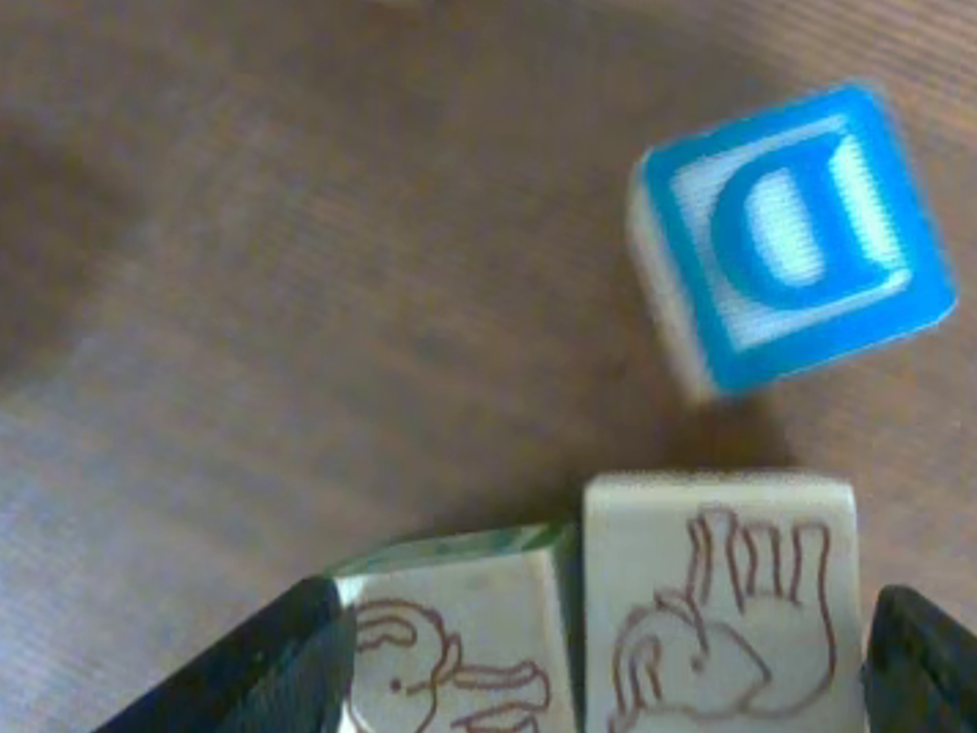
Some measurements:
(1) so is the blue-faced block at 794,273 left of the tool tip or what
Return a boolean.
Solution: false
(2) Is it an upward or downward move in the gripper's image to point at the blue-faced block at 794,273?
Solution: up
(3) How far does the camera sit from the blue-faced block at 794,273? Roughly is fine.
Solution: 10 cm
